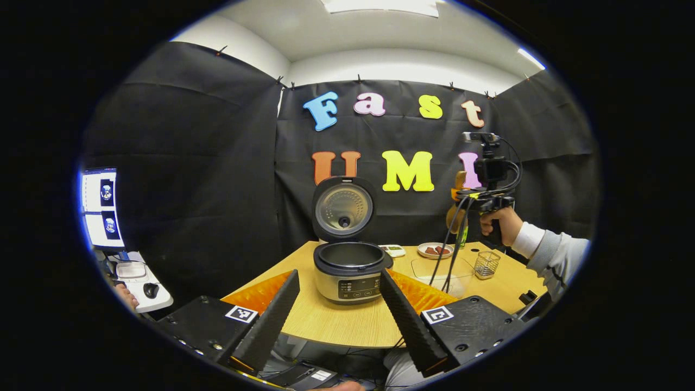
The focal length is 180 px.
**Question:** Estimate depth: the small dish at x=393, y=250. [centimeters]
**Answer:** 84.1 cm

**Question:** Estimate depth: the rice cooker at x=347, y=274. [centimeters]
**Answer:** 37.6 cm

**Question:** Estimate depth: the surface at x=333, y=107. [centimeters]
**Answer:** 113.4 cm

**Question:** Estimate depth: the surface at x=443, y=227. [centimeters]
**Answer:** 102.5 cm

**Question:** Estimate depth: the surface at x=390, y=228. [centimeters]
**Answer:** 106.6 cm

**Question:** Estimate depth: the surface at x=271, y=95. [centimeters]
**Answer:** 102.4 cm

